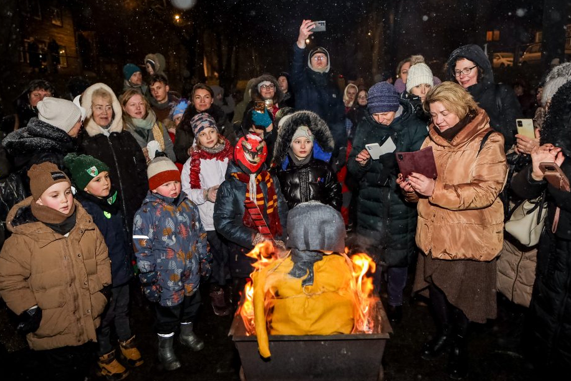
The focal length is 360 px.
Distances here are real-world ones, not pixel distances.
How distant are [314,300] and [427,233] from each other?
4.61ft

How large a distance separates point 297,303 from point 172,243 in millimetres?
1478

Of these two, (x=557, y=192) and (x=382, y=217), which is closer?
(x=557, y=192)

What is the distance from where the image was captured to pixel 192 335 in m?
3.94

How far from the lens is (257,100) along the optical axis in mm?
5778

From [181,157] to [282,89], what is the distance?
2379mm

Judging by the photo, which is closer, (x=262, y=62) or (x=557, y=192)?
(x=557, y=192)

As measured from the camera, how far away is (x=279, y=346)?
2.32m

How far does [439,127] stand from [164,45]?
28.1 meters

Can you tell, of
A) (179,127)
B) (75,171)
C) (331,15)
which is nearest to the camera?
(75,171)

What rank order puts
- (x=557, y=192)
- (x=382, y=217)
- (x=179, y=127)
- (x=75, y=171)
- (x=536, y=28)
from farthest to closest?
1. (x=536, y=28)
2. (x=179, y=127)
3. (x=382, y=217)
4. (x=75, y=171)
5. (x=557, y=192)

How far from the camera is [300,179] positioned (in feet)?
13.3

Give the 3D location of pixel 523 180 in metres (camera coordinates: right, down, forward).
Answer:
(1.97, -0.08, 2.99)

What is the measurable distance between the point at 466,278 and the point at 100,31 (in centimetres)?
2583

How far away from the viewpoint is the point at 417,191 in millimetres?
3002

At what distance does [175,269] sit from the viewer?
11.2 ft

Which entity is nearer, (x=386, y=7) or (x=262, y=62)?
(x=386, y=7)

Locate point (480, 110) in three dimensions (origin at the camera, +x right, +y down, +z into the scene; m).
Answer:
(1.62, -0.67, 3.02)

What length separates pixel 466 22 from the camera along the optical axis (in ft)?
63.7

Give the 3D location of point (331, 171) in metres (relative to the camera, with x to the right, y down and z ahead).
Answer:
(0.53, -0.22, 4.15)

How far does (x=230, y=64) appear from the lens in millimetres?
30622

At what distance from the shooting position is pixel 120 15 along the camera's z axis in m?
23.0

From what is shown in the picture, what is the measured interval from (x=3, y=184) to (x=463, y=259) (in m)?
4.47
